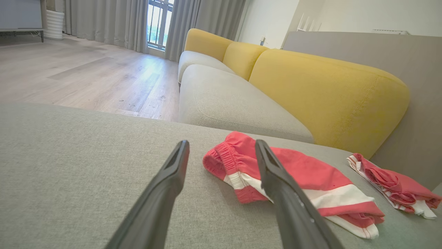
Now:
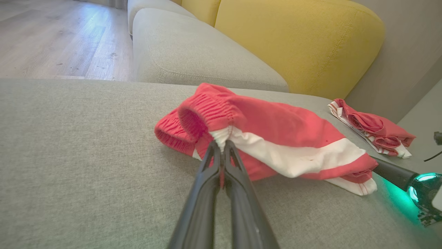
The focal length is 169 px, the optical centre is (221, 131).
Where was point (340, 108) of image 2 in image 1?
[359, 162]
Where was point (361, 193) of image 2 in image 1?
[363, 236]
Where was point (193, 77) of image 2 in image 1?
[227, 123]
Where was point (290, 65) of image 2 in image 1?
[315, 119]
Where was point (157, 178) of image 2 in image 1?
[199, 191]
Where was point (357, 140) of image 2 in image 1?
[371, 192]
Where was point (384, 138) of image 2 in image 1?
[399, 194]
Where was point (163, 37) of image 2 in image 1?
[207, 89]
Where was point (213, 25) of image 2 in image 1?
[248, 79]
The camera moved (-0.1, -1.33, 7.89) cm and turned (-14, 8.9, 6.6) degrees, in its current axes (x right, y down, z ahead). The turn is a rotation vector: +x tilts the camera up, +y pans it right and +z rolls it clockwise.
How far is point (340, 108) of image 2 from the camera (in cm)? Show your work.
Match in image 1: (359, 162)
Lens distortion: small
Without the rotation = (359, 162) rotated by (14, -8.9, -6.6) degrees = (320, 106)
Parallax in x = 320 - 340 = -20 px
Pixels from centre = 320 - 221 = 99 px
Depth = (focal length × move right - pixels from centre × move ahead) / parallax = (169 × (-0.1) - 99 × 7.89) / (-20) = (-16.9 - 781.11) / (-20) = -798.01 / (-20) = 39.9 cm
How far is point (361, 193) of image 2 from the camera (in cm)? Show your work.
Match in image 1: (363, 236)
Lens distortion: too large to triangulate
Depth ≈ 20.8 cm
